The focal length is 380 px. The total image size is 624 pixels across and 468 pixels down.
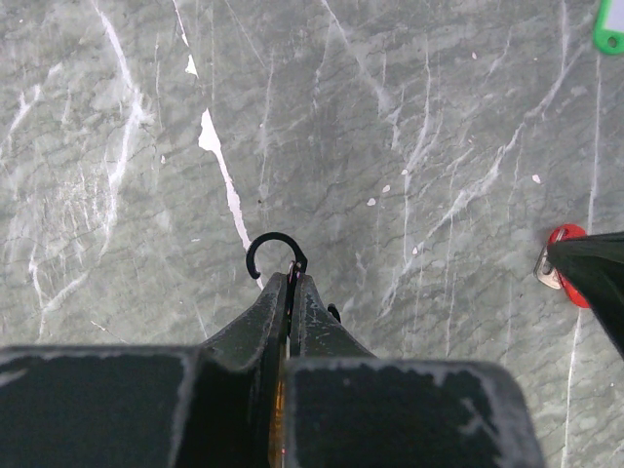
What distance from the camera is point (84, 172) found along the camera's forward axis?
0.639ft

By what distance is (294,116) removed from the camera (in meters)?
0.201

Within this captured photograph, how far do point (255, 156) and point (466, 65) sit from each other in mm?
124

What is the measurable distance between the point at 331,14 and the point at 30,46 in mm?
155

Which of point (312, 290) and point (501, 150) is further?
point (501, 150)

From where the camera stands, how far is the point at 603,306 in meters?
0.168

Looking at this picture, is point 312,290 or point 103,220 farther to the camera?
point 103,220

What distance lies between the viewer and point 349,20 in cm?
20.1

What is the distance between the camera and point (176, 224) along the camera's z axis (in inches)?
7.80

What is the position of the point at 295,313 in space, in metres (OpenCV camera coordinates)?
(-0.004, 0.020, 0.102)

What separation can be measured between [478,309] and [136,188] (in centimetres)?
19.4

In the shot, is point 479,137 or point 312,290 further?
point 479,137

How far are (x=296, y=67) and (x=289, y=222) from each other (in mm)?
82

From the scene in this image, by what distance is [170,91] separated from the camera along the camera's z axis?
0.196 meters

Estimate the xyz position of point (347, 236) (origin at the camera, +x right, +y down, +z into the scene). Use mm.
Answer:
(19, 0, 204)

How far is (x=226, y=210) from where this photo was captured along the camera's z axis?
0.655ft

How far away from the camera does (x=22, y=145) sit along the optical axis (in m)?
0.192
